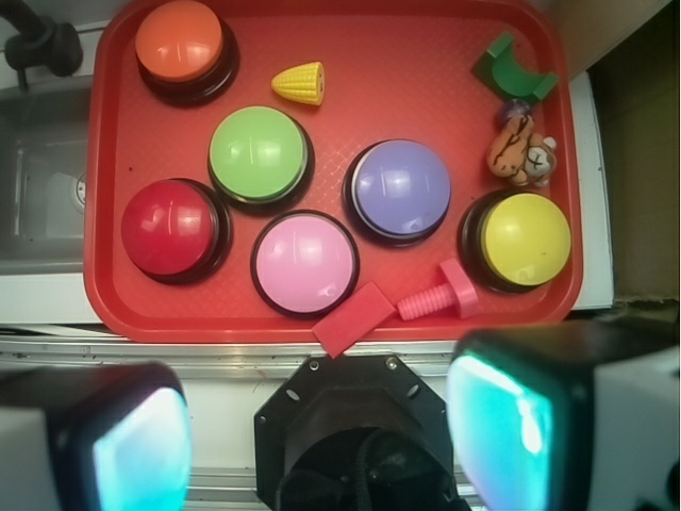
Prompt: Along the camera's depth axis, how much farther is the surface at 18,116 than the surface at 319,457 (inches)? Leave out the unit.
Response: 3.9

Prompt: Say how far the surface at 319,457 is from the surface at 590,225. Give it in inches. Leave out the unit.
Response: 11.8

Prompt: Distance from the surface at 491,93 to the surface at 18,116 (inches)? Leave out the unit.
Response: 16.7

